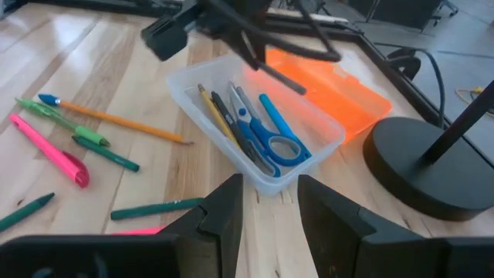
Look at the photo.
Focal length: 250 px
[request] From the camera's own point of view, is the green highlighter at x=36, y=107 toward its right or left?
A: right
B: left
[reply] B
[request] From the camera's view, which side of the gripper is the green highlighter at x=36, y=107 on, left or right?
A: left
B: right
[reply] A
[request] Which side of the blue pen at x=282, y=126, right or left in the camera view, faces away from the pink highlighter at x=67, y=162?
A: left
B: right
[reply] B
